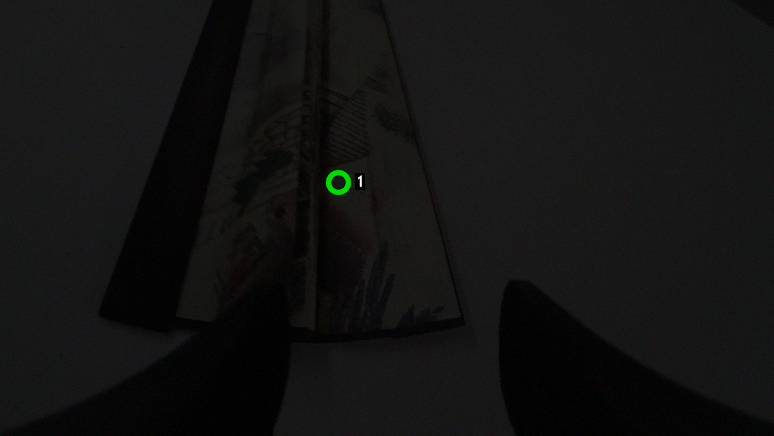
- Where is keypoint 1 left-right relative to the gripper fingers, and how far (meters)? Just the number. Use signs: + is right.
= -0.022
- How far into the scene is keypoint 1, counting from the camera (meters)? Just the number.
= 0.254
